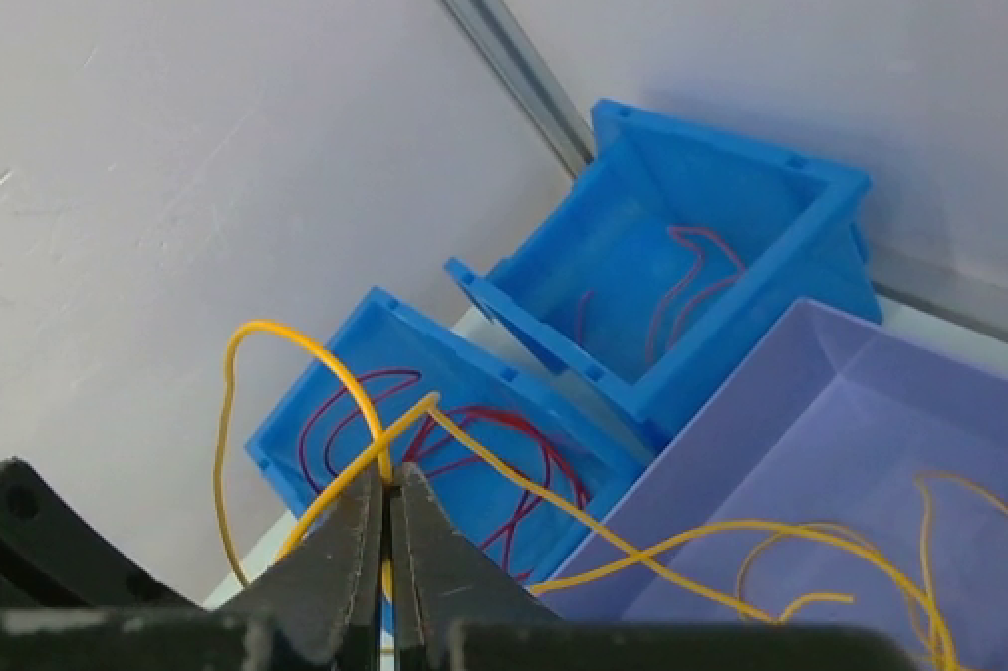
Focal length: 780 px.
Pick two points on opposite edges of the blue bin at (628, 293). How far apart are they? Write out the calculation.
True size ≈ 15.0 cm
Edges: (583, 378), (792, 154)
Apparent size = √((792 - 583)² + (378 - 154)²) = 306 px
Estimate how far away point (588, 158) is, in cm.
66.6
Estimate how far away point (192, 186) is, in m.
0.565
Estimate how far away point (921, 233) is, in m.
0.416
